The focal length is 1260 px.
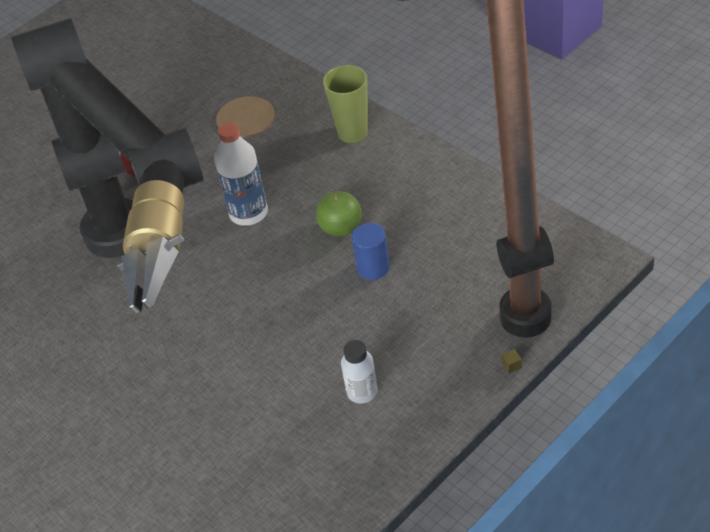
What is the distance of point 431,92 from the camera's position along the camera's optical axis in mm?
3185

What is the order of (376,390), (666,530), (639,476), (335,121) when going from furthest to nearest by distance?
(335,121) → (666,530) → (376,390) → (639,476)

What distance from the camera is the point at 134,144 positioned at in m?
1.720

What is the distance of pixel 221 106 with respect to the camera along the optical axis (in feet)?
7.079

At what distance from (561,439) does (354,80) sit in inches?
33.57

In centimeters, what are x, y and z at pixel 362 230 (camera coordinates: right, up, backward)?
(1.0, 5.1, -183.2)

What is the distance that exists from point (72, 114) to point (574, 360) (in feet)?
4.107

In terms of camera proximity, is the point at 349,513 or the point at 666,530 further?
the point at 666,530

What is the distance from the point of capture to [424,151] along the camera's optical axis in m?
2.030

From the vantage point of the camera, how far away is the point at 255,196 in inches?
75.91

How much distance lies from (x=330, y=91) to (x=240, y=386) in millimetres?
506

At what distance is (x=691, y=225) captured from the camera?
2.801 m

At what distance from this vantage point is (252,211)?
194.5 cm

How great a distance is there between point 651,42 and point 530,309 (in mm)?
1694

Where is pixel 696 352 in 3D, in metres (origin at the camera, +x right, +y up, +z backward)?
(0.414, -0.105, -1.526)

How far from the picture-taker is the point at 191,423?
172.9 cm

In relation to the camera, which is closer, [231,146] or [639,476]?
[639,476]
